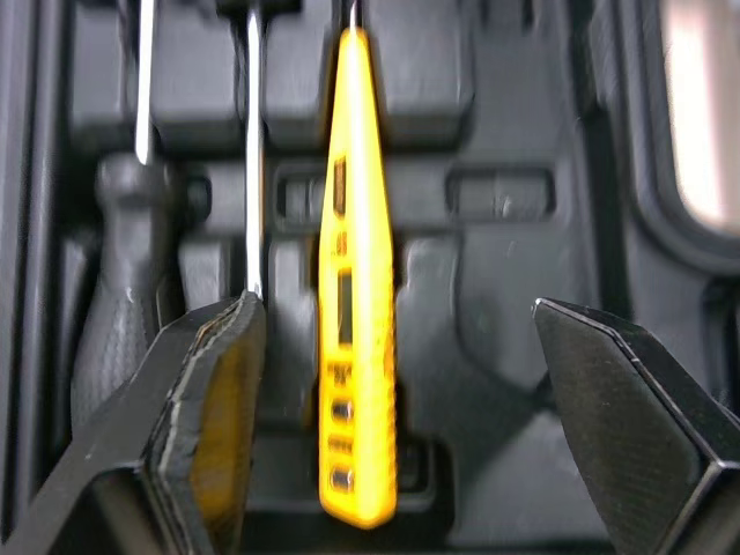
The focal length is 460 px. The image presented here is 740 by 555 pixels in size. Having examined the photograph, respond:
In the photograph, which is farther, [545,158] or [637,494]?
[545,158]

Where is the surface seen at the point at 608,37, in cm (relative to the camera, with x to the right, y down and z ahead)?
(5.3, -5.3, 10.0)

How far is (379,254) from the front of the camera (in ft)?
0.326

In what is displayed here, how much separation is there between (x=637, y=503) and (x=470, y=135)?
3.27 inches

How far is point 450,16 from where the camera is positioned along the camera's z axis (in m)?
0.102

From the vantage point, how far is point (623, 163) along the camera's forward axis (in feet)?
0.324

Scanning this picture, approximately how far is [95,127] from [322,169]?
5.3 centimetres

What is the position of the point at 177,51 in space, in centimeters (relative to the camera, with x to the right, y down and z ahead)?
(-4.5, -5.2, 10.4)

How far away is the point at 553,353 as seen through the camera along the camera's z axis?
0.097 meters

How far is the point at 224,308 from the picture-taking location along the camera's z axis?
0.092m

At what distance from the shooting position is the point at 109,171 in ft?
0.337

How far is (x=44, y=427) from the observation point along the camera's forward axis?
9.6 cm

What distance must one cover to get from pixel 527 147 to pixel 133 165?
0.093 m

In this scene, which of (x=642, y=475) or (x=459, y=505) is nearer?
(x=642, y=475)

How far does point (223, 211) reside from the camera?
0.111 m

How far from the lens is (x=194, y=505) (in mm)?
56

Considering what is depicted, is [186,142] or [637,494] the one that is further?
[186,142]

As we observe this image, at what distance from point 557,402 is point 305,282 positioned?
0.198 feet

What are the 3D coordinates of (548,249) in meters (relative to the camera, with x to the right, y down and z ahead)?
(0.043, -0.007, 0.108)

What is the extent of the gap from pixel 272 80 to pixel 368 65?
0.022 m
